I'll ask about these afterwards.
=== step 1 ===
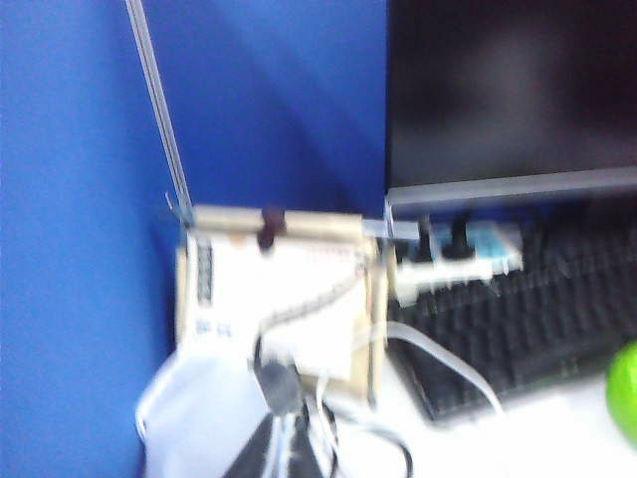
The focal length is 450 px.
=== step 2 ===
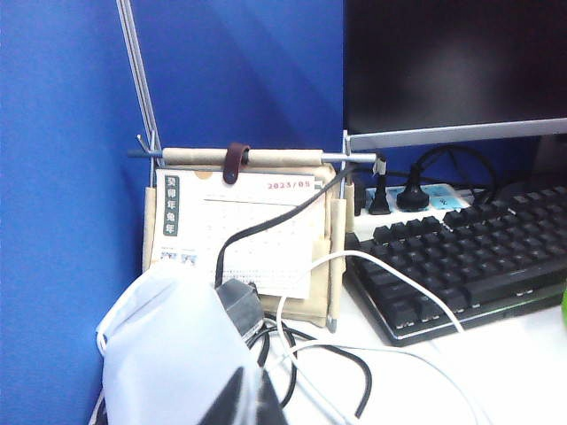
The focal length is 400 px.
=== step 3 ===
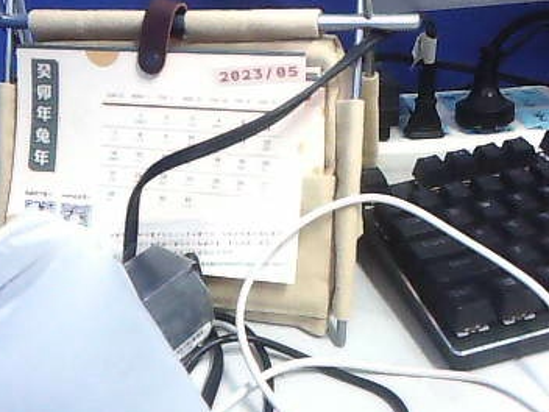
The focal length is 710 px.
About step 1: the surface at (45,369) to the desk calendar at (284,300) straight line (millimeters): 191
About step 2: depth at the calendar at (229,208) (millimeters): 377
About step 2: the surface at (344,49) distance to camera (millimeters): 374
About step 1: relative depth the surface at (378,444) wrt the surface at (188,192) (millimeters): -206
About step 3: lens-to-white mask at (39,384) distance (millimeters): 266
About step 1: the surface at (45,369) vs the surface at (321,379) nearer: surface at (45,369)
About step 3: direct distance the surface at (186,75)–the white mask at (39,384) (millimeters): 162
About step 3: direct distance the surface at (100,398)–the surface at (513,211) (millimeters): 237
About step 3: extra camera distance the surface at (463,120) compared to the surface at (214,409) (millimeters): 159
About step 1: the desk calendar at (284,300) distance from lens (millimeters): 403
